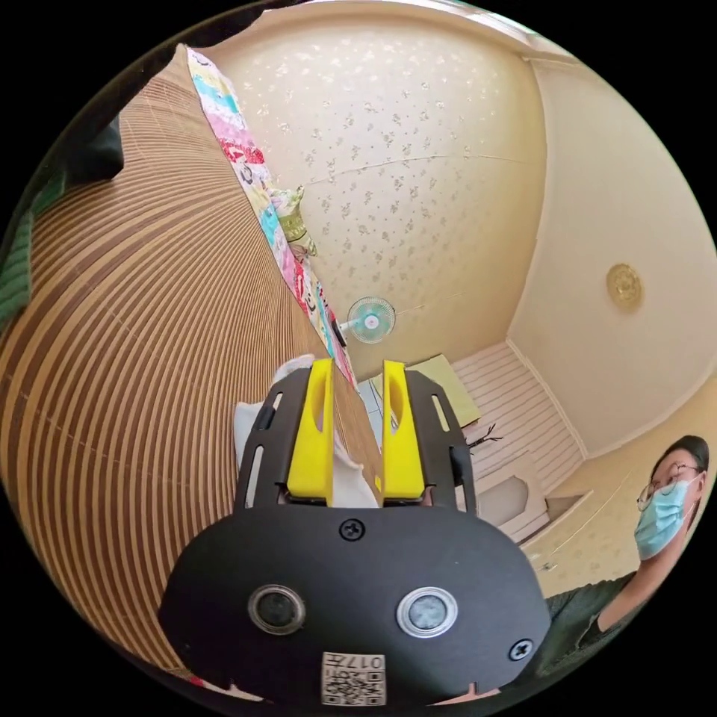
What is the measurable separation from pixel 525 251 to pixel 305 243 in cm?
284.1

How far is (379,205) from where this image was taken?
149.5 cm

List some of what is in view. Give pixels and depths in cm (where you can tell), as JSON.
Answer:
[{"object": "teal fan", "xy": [370, 319], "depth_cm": 195.5}, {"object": "colourful patterned sheet", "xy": [254, 180]}, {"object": "masked person", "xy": [656, 515]}, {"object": "striped bamboo mat", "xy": [150, 336]}]

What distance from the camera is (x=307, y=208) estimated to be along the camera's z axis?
1.376m

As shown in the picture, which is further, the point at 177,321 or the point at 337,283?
the point at 337,283

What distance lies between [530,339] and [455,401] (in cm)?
180.3

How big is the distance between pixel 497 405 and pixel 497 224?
2616mm

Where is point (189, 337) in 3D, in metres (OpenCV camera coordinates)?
(-0.254, -0.042, 0.249)

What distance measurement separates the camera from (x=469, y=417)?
270.9 centimetres

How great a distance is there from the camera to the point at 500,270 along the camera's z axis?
2288 millimetres

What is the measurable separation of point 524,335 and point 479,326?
969 millimetres

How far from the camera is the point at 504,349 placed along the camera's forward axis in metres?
3.415

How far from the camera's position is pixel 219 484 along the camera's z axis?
213 mm

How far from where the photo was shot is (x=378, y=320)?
1.958 metres

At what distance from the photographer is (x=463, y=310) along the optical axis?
2.673 metres

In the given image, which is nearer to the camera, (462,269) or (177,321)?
(177,321)

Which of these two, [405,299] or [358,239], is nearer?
[358,239]

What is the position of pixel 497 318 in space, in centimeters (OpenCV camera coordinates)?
(224.4, -76.6, 298.9)
